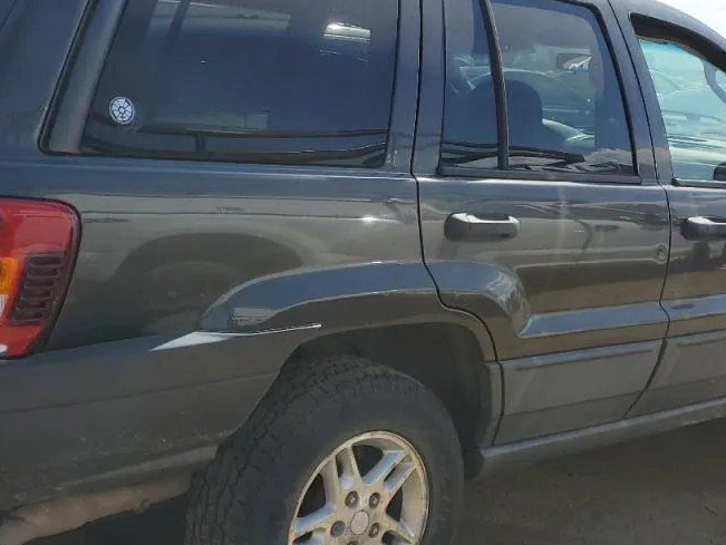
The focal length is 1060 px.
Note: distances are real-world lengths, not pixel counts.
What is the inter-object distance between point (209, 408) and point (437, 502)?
83 centimetres

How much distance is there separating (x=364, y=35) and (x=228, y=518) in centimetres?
128

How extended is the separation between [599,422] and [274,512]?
4.40 feet

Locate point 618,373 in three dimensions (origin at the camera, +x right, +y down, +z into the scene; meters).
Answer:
(0.80, 0.32, 3.39)

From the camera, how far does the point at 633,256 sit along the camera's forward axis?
3.32 meters

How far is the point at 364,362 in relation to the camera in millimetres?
2763

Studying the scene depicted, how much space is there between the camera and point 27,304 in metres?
2.14

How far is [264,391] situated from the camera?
251 centimetres

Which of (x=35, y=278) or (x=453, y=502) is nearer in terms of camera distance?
(x=35, y=278)

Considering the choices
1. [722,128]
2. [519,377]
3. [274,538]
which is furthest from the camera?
[722,128]

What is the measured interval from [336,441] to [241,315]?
0.44 metres

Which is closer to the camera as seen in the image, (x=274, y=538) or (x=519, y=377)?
(x=274, y=538)

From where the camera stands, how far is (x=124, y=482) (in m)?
2.34

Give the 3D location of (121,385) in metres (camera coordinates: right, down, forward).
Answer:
(-0.52, 0.24, 2.25)

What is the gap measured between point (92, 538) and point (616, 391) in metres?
1.76

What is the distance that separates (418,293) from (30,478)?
1055mm

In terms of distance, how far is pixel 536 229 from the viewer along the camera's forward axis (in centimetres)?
301

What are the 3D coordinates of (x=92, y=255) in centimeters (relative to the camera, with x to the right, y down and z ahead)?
(-57, -4, 220)

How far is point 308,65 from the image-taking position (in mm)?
2640

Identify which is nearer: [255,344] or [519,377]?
[255,344]

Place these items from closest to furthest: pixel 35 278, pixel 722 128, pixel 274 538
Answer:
pixel 35 278
pixel 274 538
pixel 722 128

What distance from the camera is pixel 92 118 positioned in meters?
2.27

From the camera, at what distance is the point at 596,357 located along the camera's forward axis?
3.28 metres
